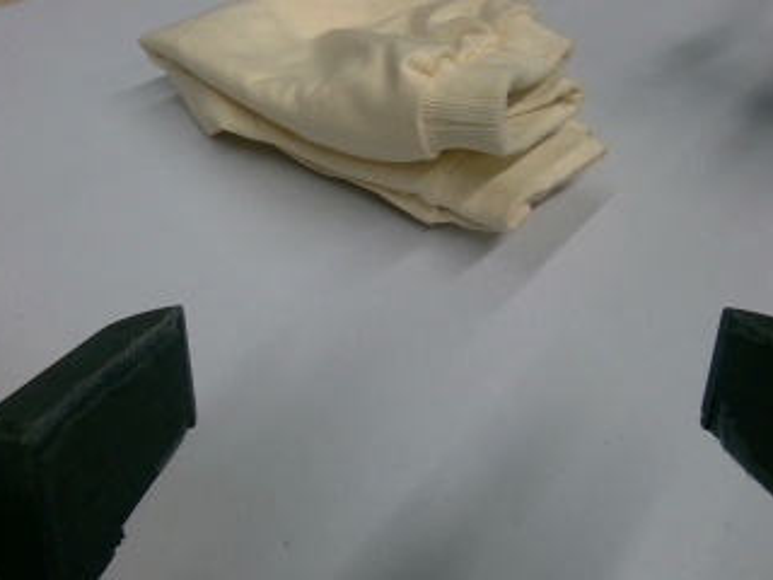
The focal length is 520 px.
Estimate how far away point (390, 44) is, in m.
0.19
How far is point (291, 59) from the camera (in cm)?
24.9
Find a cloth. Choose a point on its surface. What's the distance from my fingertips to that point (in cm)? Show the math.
Where the fingertips would meet: pixel (448, 320), depth ≈ 11.2 cm
Cloth: pixel (409, 93), depth ≈ 17.5 cm
Forward = object depth - fingertip depth = 17.5 - 11.2 = 6.3 cm
Right of the fingertips ≈ -0.7 cm
Down from the fingertips ≈ -7.2 cm
Total distance = √(forward² + right² + down²) = √(6.3² + (-0.7)² + (-7.2)²) = 9.6 cm
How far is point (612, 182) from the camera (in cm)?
25.9
